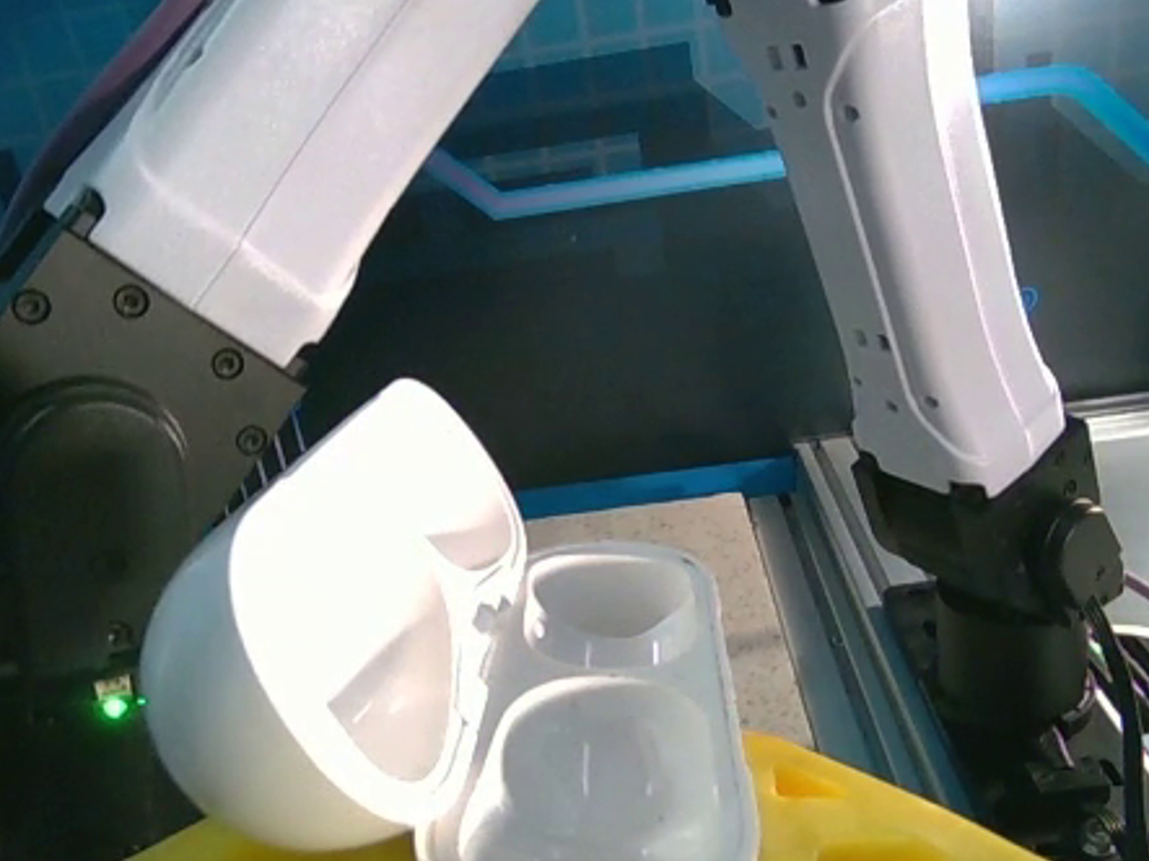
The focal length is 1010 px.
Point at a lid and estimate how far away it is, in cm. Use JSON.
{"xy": [320, 636], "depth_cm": 6.5}
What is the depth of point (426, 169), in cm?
68.4
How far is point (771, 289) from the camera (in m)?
0.707
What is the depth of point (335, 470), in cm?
7.9
